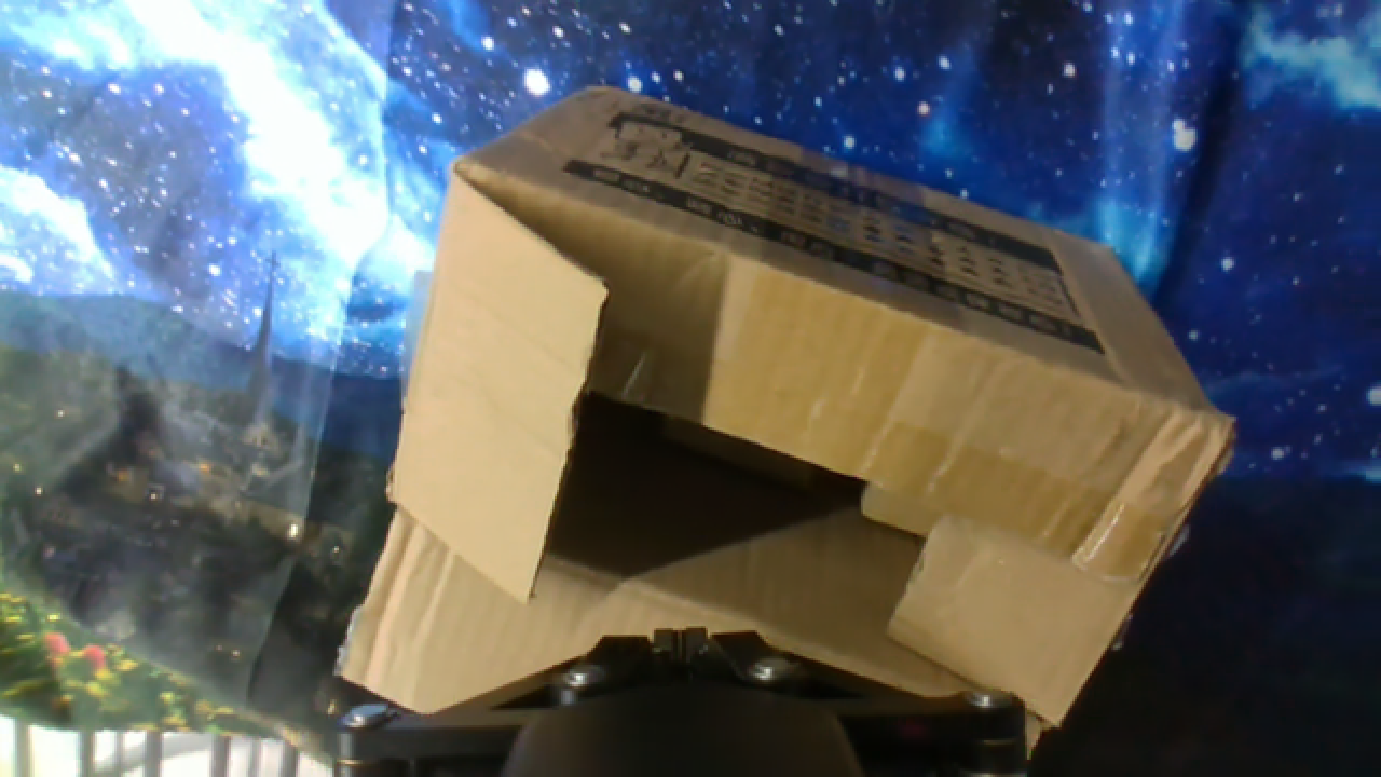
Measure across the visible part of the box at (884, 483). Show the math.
True size ≈ 20.7 cm
Opposite edges: (411, 376), (1164, 547)
Size in pixels = √((1164 - 411)² + (547 - 376)²) = 772 px
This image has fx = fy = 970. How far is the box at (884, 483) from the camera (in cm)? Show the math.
Distance from the camera = focal length · true size / size in pixels = 970 · 20.7 / 772 = 26.0 cm
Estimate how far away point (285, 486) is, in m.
0.466
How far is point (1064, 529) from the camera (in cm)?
26.5
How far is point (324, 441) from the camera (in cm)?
45.2
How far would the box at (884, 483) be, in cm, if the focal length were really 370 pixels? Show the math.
Distance from the camera = focal length · true size / size in pixels = 370 · 20.7 / 772 = 9.9 cm
